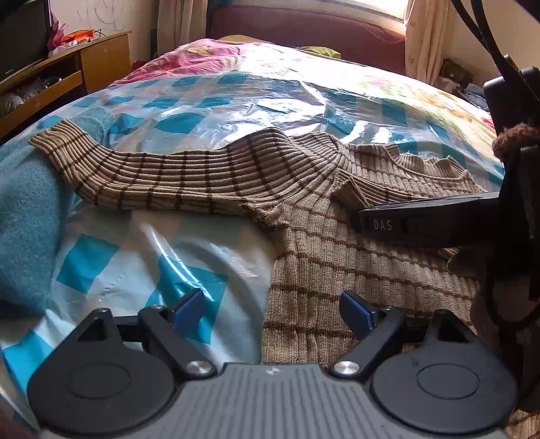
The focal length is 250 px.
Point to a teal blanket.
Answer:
(24, 209)

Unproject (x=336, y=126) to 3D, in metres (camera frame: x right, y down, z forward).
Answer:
(0.101, -0.168, 0.360)

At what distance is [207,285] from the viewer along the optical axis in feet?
0.567

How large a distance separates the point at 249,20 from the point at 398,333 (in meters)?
2.316

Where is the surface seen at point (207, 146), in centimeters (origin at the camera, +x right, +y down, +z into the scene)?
(-7.5, -10.2, 27.4)

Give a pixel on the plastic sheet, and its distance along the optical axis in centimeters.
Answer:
(209,111), 33.3 centimeters

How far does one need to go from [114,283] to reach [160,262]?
43mm

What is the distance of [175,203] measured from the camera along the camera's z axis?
0.208m

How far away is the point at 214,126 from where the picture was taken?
30.7 centimetres

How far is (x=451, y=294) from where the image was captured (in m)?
0.184

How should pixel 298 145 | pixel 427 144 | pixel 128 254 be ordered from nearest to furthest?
1. pixel 128 254
2. pixel 298 145
3. pixel 427 144

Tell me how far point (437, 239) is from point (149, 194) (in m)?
0.220

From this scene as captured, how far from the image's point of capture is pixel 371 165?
0.302 metres

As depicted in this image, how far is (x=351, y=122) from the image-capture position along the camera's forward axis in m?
0.388

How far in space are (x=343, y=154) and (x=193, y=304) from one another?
249mm

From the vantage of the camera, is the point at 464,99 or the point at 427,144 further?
the point at 464,99

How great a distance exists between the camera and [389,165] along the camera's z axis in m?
0.302

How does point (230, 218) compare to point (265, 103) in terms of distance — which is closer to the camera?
point (230, 218)

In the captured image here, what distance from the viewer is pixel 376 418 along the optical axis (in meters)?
0.040
